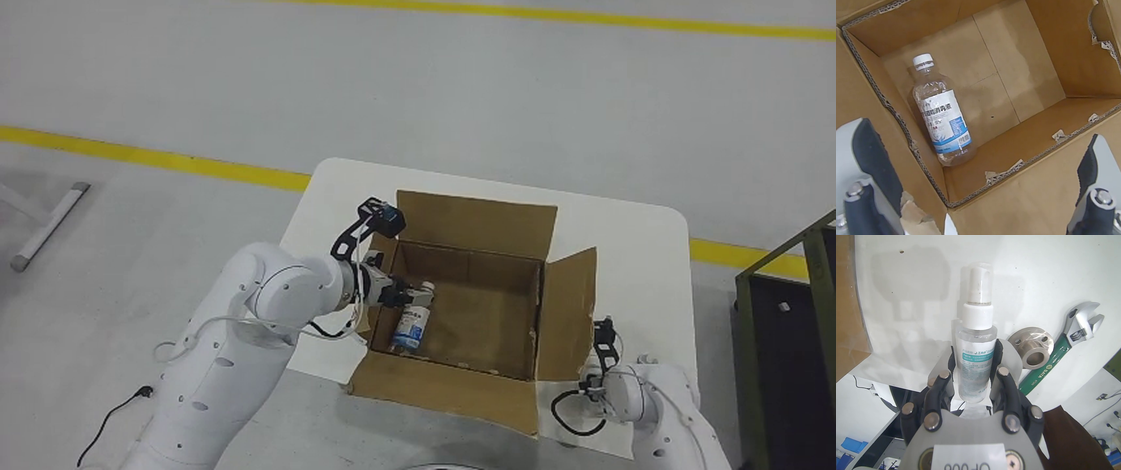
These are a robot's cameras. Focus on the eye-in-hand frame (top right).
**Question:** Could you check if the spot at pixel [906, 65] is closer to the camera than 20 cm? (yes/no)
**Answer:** No.

